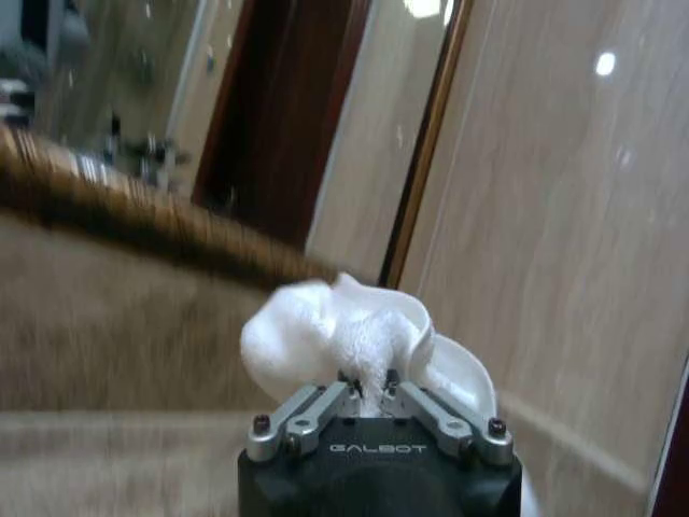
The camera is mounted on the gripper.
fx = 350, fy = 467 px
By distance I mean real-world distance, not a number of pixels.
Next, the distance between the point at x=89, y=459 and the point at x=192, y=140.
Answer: 142.9 centimeters.
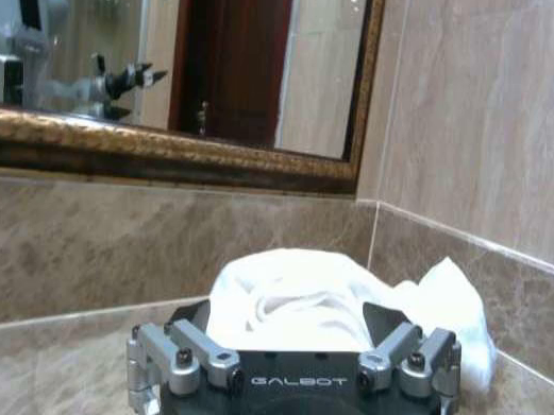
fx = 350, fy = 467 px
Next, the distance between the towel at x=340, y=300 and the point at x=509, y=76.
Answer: 41.9 centimeters.
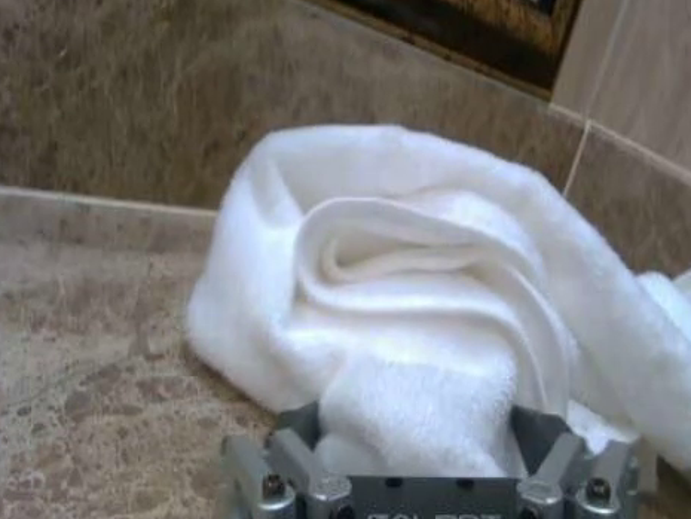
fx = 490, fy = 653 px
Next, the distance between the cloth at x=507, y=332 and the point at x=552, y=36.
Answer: 30.6 centimeters.
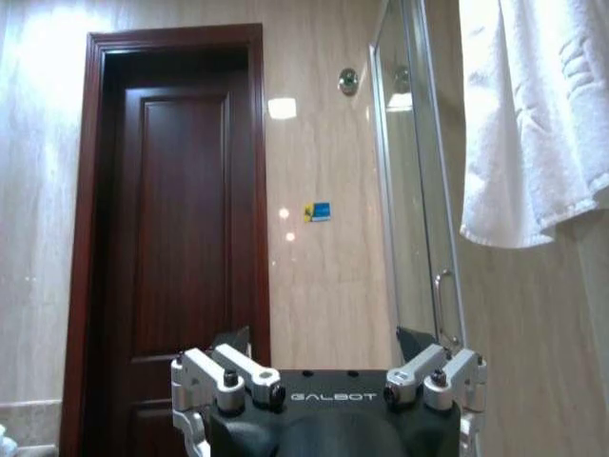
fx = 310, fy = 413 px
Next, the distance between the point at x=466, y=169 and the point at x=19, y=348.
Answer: 168.3 centimeters.
